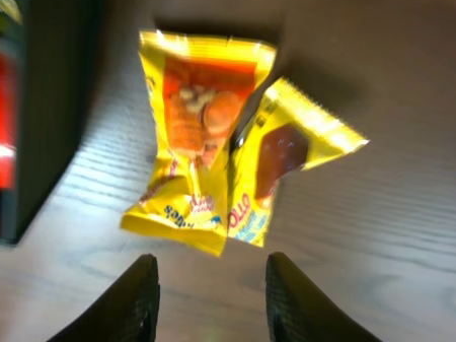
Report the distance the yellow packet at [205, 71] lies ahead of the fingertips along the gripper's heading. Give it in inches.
3.5
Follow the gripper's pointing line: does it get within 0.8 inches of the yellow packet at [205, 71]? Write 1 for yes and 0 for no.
0
